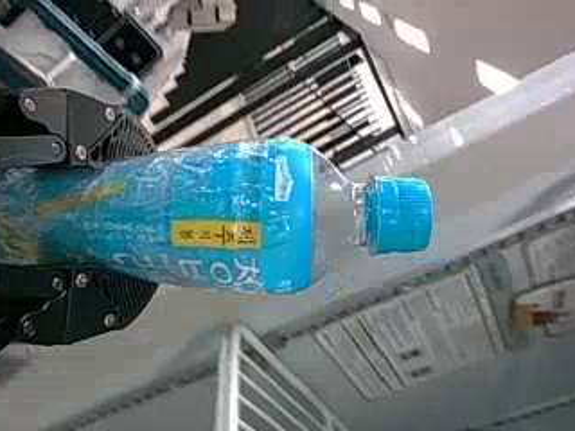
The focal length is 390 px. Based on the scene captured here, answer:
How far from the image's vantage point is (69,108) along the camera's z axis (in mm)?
128

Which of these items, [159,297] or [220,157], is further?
[159,297]

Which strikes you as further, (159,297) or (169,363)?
(169,363)

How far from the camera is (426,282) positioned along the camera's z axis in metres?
0.305

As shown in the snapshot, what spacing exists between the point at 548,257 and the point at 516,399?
0.208 meters

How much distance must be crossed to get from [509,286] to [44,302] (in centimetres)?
32.2

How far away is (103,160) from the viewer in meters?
0.146

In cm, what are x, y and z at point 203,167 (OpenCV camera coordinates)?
(-2.6, -1.5, 12.0)

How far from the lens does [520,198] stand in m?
0.265

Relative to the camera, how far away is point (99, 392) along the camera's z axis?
1.148ft

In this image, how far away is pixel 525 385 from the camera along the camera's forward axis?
0.406 meters

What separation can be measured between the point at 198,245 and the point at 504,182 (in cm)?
22.2

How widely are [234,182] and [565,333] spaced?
38.2 centimetres

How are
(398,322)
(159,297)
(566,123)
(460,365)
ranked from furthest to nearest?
(460,365), (398,322), (159,297), (566,123)

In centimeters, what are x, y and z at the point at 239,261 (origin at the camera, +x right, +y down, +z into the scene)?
(-1.4, 1.3, 11.4)

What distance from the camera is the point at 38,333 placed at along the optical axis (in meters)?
0.118

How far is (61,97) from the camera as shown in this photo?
0.125 m

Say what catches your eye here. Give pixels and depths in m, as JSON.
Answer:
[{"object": "blue bottle", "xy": [236, 216], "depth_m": 0.111}]
